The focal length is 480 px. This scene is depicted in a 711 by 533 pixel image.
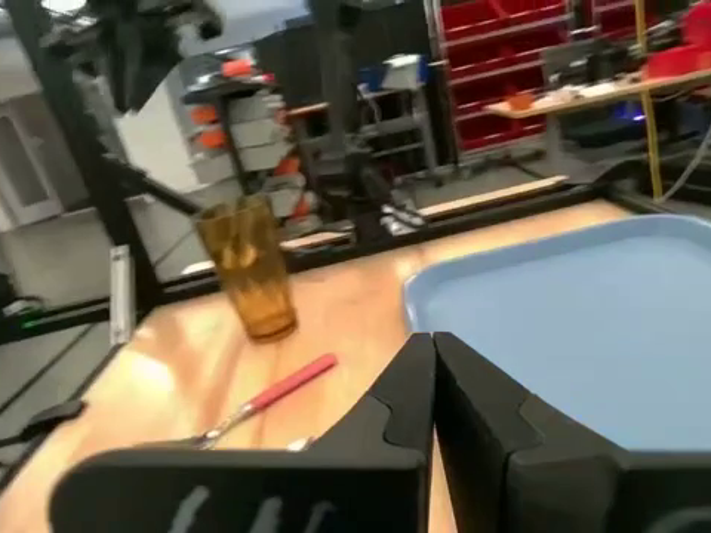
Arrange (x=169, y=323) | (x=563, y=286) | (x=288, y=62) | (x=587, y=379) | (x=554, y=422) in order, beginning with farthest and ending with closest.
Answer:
(x=288, y=62) → (x=169, y=323) → (x=563, y=286) → (x=587, y=379) → (x=554, y=422)

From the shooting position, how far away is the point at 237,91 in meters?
2.552

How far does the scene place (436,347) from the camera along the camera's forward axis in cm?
9.5

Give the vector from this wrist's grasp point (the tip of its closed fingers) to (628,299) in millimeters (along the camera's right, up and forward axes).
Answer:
(239, -12, 326)

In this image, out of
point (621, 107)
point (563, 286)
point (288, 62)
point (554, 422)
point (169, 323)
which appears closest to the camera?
point (554, 422)

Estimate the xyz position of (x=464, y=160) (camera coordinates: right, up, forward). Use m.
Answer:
(0.884, 0.857, 3.853)

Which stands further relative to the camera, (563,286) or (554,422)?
(563,286)

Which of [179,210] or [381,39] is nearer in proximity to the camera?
[179,210]

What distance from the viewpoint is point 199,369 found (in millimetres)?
525

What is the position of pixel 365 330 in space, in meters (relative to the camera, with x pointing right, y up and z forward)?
(0.011, -0.068, 0.511)

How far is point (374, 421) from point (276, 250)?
476 mm

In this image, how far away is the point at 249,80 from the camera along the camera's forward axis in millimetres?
2574

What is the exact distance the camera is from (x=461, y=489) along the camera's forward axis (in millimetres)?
79

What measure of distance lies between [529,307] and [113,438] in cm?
40.8

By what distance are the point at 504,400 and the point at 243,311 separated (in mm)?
490

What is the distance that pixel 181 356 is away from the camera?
0.561 m

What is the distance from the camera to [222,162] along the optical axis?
2706 mm

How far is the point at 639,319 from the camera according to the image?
404mm

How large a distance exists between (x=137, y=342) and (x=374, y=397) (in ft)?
2.062

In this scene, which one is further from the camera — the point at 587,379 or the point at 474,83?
the point at 474,83

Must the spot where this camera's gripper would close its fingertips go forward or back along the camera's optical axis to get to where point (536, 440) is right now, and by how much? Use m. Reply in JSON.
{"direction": "back", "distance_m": 0.050}

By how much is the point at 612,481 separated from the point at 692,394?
352 millimetres

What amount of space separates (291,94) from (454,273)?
10.998ft

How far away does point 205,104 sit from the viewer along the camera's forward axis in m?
2.582

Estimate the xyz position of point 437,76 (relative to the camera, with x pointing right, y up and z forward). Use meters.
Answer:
(0.640, 1.475, 3.694)

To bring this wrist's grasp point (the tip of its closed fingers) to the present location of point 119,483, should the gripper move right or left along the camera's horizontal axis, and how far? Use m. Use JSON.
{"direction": "left", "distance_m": 0.034}

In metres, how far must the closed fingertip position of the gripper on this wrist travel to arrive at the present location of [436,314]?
0.403
